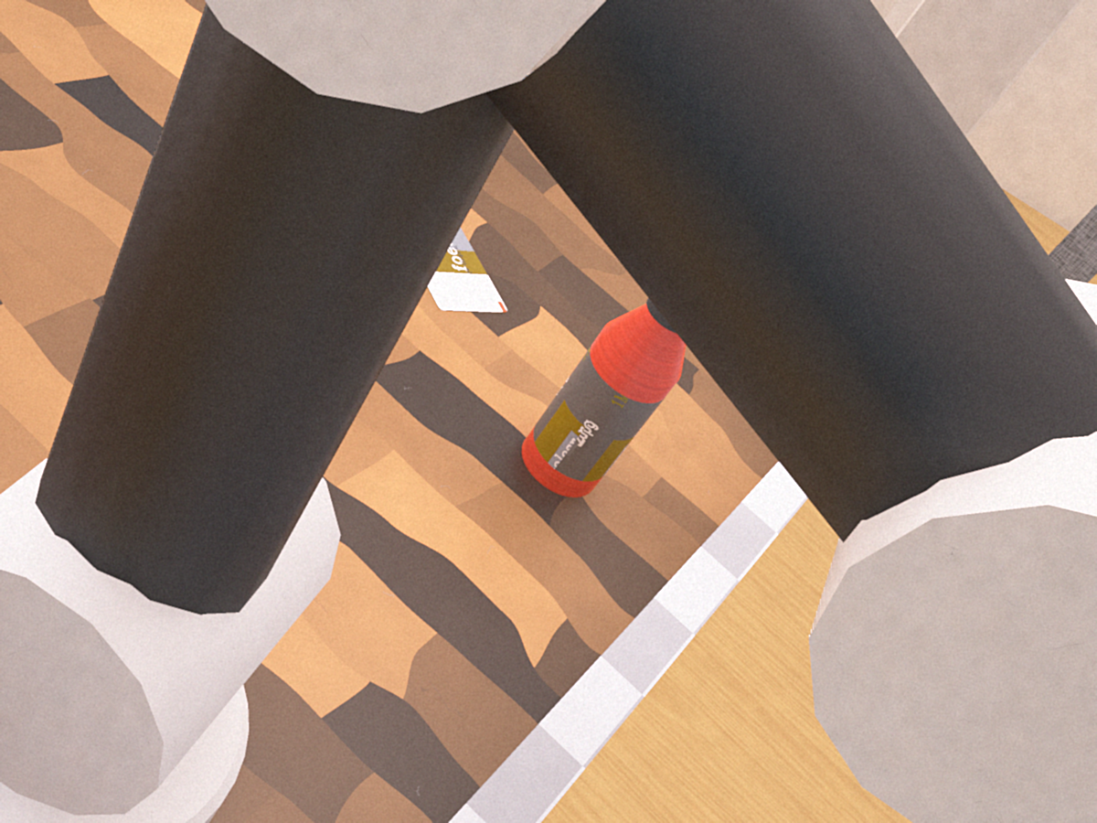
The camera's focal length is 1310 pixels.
estimated depth of the bottle located at column 604, row 401: 717 mm
distance the spot at pixel column 820, row 519 to the bottle located at column 604, row 401: 1679 mm
Euclidean the spot at pixel column 0, row 487–the spot at pixel column 516, row 107: 398 mm
point-to-point distance the spot at pixel column 165, row 790–the spot at pixel column 107, row 661: 124 mm
